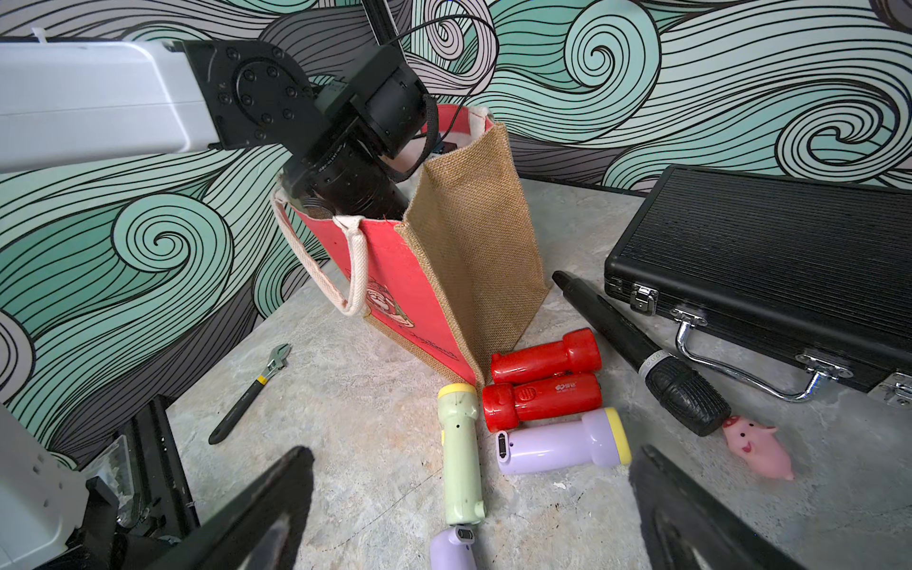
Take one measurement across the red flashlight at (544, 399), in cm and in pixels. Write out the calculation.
True size ≈ 12.1 cm
Endpoints: (483, 409), (600, 390)
Size in pixels = sqrt((600 - 483)^2 + (409 - 390)^2) = 119 px
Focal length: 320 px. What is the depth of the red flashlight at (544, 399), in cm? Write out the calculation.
Distance = focal length * true size / size in pixels = 320 * 12.1 / 119 = 32.5 cm
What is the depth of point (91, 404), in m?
0.506
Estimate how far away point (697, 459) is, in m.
0.292
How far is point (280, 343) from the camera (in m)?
0.565
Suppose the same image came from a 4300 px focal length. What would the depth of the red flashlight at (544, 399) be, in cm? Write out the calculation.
Distance = focal length * true size / size in pixels = 4300 * 12.1 / 119 = 437.2 cm
